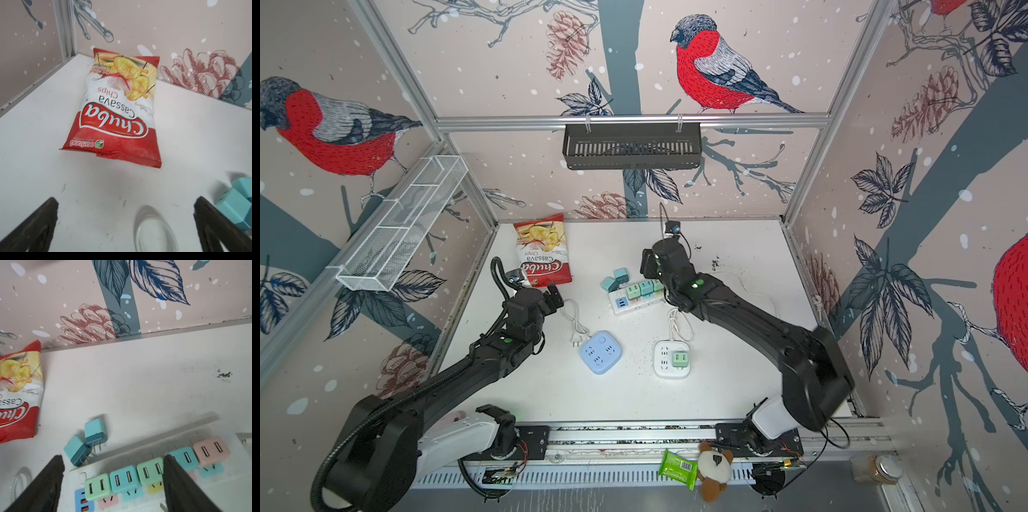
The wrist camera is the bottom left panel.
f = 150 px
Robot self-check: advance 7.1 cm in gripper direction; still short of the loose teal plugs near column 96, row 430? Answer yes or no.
yes
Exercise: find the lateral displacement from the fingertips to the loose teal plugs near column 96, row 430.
left: 3.3 cm
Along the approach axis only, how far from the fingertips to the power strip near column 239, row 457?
8.5 cm
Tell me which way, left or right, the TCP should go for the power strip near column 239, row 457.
right
